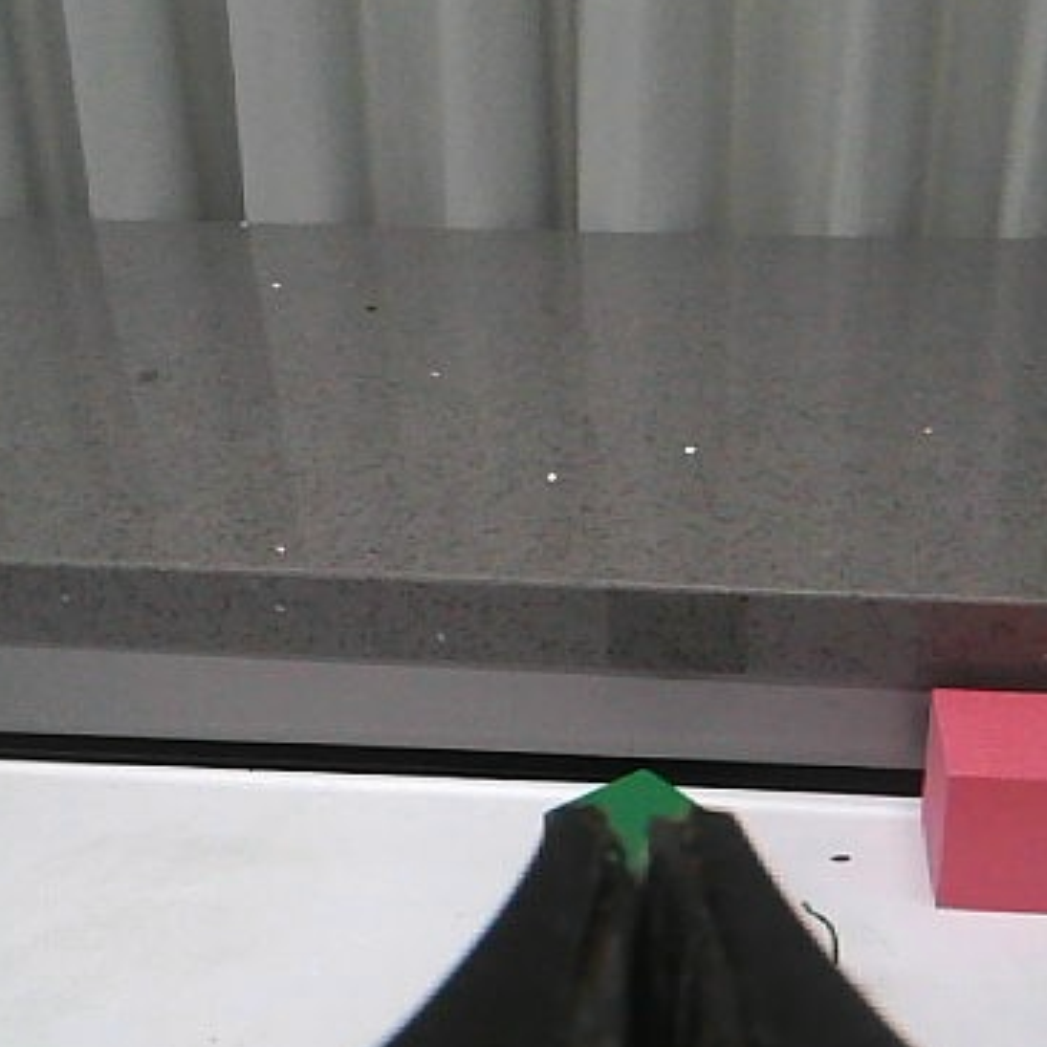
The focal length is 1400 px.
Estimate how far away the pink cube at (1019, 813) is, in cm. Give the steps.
Physical span ≈ 8.1 cm
Endpoints: (1015, 910), (1025, 696)
Apparent span = sqrt((1025 - 1015)^2 + (910 - 696)^2) = 214 px
Distance from the camera = focal length * physical span / apparent span = 1400 * 8.1 / 214 = 53.0 cm
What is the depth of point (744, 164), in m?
1.154
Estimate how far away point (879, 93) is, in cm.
108.6
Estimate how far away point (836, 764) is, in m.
0.592
